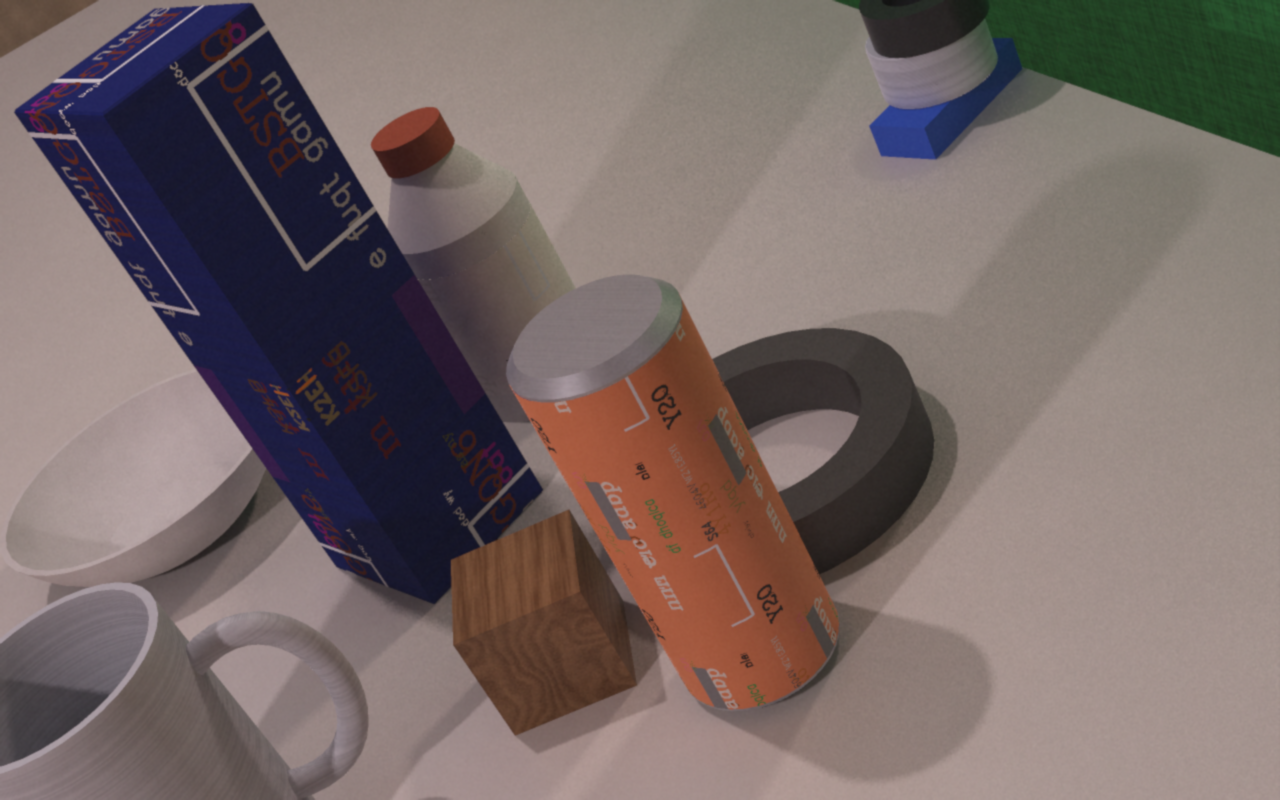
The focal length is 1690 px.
Question: What's the range from the camera to the box located at <285, 290> in centimeters? Return JSON.
Answer: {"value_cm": 56.5}

Question: Of the bowl located at <134, 490> and the mug located at <155, 706>, which sits deeper in the scene? Return JSON.
Answer: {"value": "bowl"}

Question: Compute the depth of the spot at <545, 298> in camera coordinates. Give it in centimeters. Return JSON.
Answer: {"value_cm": 67.8}

Question: Find the distance between the bottle located at <469, 244> and the camera. Give it in centimeters. Return JSON.
Answer: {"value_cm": 65.4}

Question: The spot at <882, 84> and the spot at <1214, 385>: which one is nearer to the camera? Return JSON.
Answer: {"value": "spot at <1214, 385>"}

